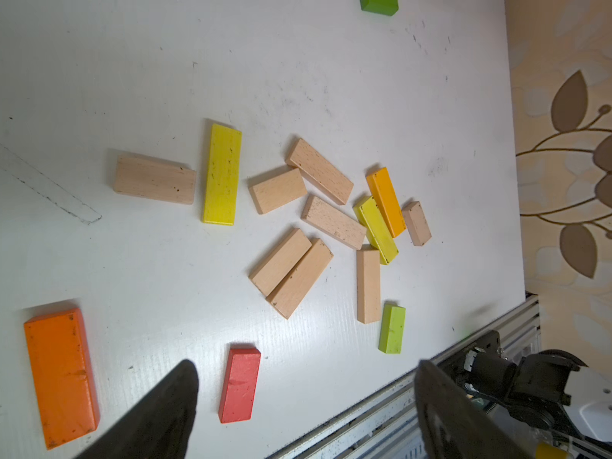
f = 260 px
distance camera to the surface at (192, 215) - 24.2 centimeters
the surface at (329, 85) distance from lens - 32.1 centimeters
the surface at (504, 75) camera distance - 54.6 centimeters
